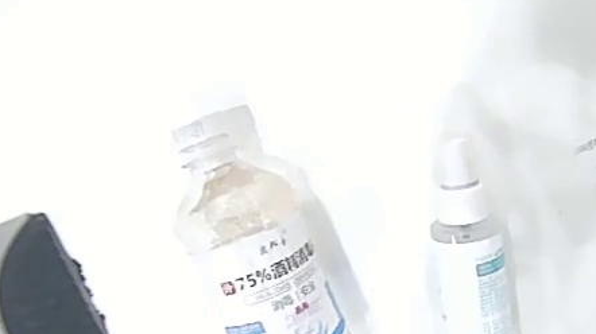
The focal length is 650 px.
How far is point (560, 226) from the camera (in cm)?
37.0
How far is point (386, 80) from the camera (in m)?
0.352
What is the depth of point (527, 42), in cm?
33.7
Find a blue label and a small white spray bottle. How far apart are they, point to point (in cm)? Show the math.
Blue label: at (271, 291), depth ~ 33.6 cm
Small white spray bottle: at (478, 291), depth ~ 34.8 cm
Difference in the image plane ~ 10.9 cm
Depth difference = 34.8 - 33.6 = 1.2 cm
Total distance = sqrt(difference in the image plane**2 + depth difference**2) = sqrt(10.9**2 + 1.2**2) = 11.0 cm
